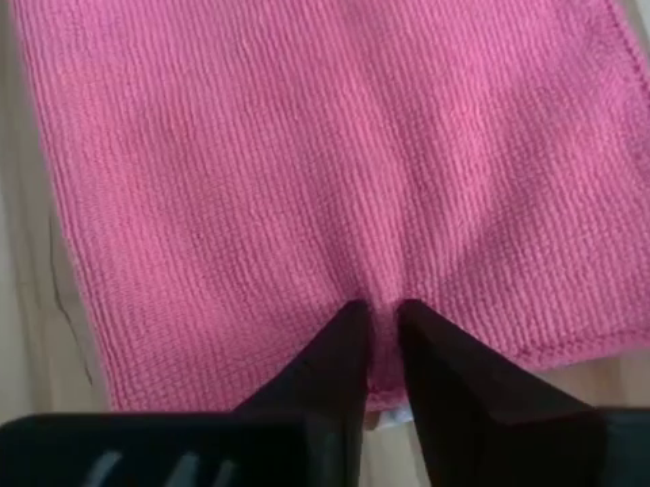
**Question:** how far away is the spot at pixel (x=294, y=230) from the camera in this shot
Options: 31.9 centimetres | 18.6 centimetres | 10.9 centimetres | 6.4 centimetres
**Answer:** 10.9 centimetres

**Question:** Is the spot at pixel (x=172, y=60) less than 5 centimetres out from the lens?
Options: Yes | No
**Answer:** No

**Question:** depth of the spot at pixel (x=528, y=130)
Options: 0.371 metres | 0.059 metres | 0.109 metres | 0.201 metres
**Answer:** 0.109 metres

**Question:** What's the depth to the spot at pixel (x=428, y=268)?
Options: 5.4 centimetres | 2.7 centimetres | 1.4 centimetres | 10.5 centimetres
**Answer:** 10.5 centimetres

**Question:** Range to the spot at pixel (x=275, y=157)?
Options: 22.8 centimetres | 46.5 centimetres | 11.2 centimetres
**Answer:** 11.2 centimetres

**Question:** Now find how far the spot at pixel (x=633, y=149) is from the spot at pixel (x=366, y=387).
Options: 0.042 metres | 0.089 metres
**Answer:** 0.089 metres

